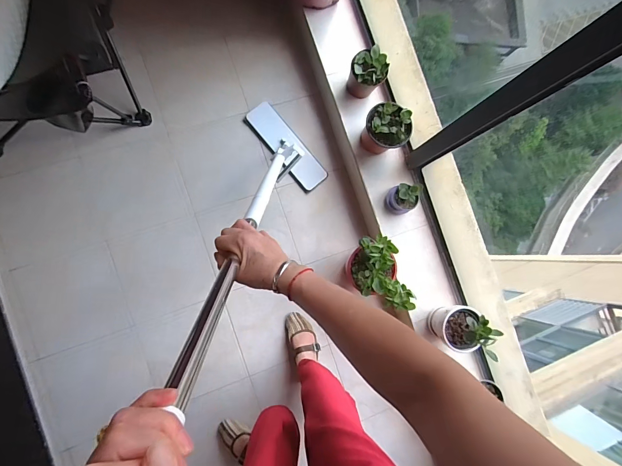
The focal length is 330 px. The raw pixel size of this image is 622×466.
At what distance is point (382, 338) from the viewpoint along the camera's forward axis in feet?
1.107

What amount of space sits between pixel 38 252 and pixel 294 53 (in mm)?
1123

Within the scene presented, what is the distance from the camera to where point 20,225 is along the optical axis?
1.074m

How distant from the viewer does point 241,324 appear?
45.27 inches

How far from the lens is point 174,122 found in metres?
1.163

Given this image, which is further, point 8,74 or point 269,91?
point 269,91

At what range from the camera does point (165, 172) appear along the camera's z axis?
1.159m

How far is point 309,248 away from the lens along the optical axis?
1.184 meters

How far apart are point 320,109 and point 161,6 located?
665 mm

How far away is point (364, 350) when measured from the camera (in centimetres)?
34.5

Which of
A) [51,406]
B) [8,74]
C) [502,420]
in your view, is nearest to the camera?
[502,420]

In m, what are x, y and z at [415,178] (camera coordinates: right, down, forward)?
(0.353, -0.183, 1.118)

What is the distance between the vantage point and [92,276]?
1.119m

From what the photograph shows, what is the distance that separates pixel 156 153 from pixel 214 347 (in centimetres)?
69.9

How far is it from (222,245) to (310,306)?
0.503 ft

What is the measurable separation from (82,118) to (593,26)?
996 millimetres

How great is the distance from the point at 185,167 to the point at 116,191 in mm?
244

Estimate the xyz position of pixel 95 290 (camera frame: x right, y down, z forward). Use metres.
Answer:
(-0.723, 0.192, 1.119)

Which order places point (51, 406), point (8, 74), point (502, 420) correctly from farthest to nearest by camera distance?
point (51, 406) > point (8, 74) > point (502, 420)

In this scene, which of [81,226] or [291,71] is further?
[291,71]

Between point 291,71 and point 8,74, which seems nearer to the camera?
point 8,74

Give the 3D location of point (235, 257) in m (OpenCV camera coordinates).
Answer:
(-0.101, 0.034, 0.449)

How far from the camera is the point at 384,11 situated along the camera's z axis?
3.794 feet
